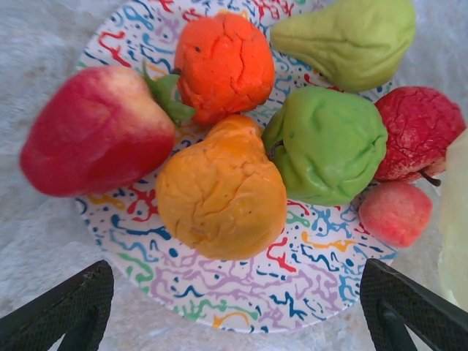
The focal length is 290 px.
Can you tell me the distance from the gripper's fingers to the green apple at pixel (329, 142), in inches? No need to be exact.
About 3 inches.
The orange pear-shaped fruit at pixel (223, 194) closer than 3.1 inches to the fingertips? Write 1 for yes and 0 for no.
1
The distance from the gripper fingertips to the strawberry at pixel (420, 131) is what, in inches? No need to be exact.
About 6 inches.
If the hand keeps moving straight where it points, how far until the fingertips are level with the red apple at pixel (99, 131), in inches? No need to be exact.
About 2 inches.
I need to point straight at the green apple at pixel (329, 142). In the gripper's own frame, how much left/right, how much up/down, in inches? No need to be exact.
Right: 2 inches and up: 1 inch.
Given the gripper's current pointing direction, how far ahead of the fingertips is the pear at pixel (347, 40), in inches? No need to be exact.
About 5 inches.
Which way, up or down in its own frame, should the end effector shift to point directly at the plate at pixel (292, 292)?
It's down in the gripper's frame.
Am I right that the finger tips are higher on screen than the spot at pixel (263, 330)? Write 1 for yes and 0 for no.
1.
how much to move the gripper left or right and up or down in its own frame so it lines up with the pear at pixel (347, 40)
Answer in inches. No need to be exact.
You'd move 3 inches right and 3 inches up.
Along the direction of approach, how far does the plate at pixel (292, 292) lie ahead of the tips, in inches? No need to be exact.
About 2 inches.
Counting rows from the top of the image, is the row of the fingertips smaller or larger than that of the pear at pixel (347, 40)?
The row number is larger for the fingertips.
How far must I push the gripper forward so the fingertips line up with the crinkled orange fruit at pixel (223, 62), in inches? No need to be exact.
About 3 inches.
